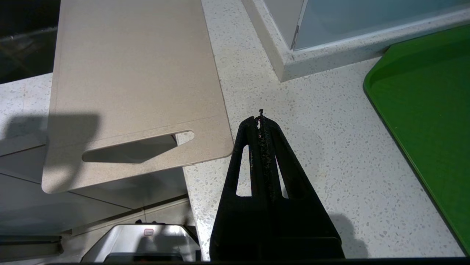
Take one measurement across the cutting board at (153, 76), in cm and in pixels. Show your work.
Actual size ≈ 24.5 cm
Edges: (51, 98), (214, 64)
Size in pixels = sqrt((214 - 51)^2 + (98 - 64)^2) = 167 px
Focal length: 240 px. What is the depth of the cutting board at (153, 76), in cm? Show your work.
Depth = focal length * actual size / size in pixels = 240 * 24.5 / 167 = 35.2 cm
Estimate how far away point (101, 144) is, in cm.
31.2
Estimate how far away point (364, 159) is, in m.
0.293
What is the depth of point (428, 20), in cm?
34.3
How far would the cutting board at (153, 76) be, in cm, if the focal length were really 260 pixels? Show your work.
Depth = focal length * actual size / size in pixels = 260 * 24.5 / 167 = 38.1 cm
